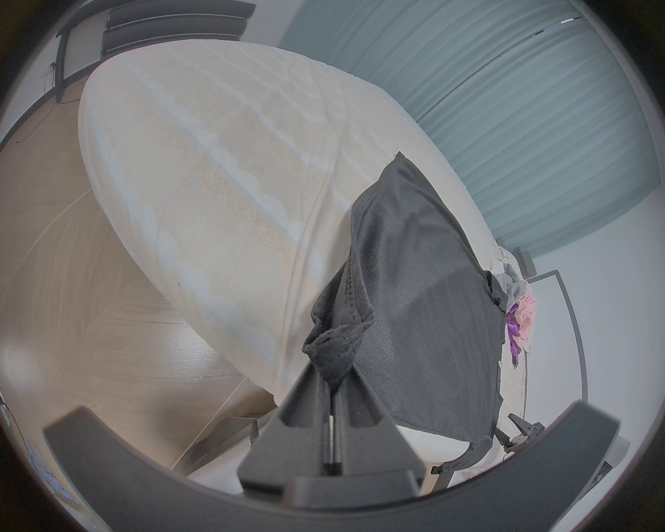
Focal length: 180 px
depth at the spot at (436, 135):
1097 mm
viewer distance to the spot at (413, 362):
152 mm
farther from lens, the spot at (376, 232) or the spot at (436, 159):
the spot at (436, 159)
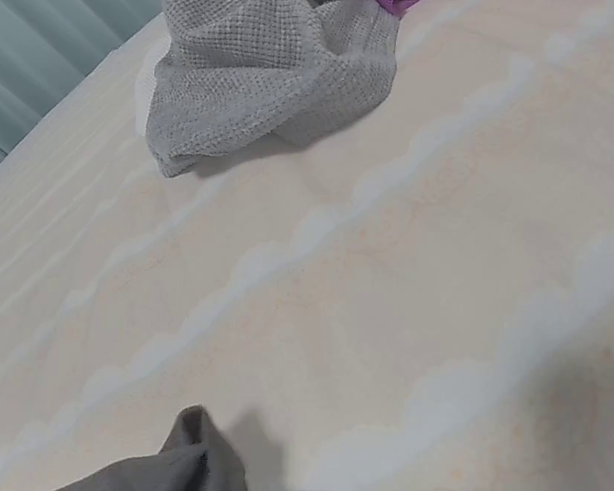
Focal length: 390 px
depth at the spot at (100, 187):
285 mm
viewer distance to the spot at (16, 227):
356 mm
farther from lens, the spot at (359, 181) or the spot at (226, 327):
the spot at (359, 181)
